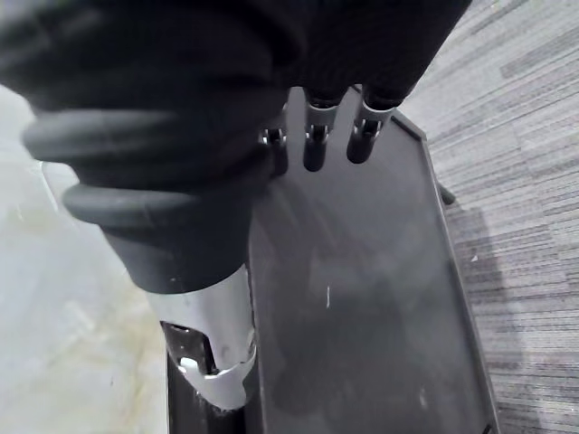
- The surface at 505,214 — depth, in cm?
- 53.7cm
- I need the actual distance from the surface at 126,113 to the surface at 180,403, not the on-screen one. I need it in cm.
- 9.4cm
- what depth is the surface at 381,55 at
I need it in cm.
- 6.5cm
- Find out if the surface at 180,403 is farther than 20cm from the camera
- no
